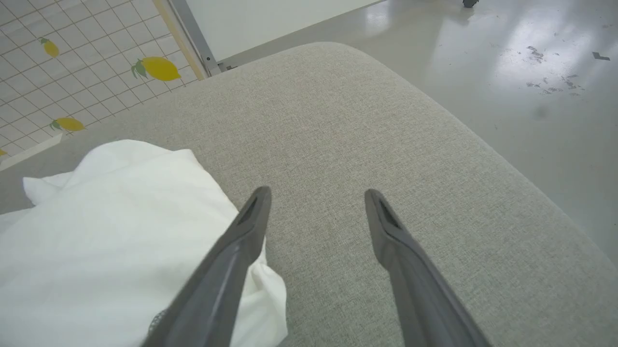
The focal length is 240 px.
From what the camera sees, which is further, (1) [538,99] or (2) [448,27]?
(2) [448,27]

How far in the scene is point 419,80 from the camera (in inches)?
33.50

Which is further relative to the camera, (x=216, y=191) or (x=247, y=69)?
(x=247, y=69)

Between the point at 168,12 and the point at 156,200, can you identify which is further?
the point at 168,12

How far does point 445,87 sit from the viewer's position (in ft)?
2.679

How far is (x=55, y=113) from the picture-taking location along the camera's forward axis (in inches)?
26.38

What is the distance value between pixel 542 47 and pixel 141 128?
131.8cm

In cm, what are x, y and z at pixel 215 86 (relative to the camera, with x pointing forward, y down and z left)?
(32.9, -11.9, 13.0)

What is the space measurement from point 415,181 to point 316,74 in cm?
19.4

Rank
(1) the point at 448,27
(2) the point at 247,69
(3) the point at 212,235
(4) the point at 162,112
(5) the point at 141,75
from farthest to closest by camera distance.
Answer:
(1) the point at 448,27 → (5) the point at 141,75 → (2) the point at 247,69 → (4) the point at 162,112 → (3) the point at 212,235

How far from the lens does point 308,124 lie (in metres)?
0.257

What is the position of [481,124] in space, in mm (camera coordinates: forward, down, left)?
(708, -144, -520)

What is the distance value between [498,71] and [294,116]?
0.941m

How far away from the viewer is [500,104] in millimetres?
741

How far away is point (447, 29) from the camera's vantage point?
3.348 ft

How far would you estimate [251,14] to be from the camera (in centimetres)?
86.5

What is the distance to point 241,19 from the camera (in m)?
0.862

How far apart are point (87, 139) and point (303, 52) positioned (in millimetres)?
315

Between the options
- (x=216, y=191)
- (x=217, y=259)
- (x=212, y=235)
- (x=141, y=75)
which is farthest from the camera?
(x=141, y=75)

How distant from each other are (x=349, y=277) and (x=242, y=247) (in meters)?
0.111

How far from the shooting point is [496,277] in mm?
162

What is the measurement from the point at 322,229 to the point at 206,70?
0.886m

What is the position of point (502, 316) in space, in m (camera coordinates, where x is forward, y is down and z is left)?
(0.149, 0.094, -0.126)
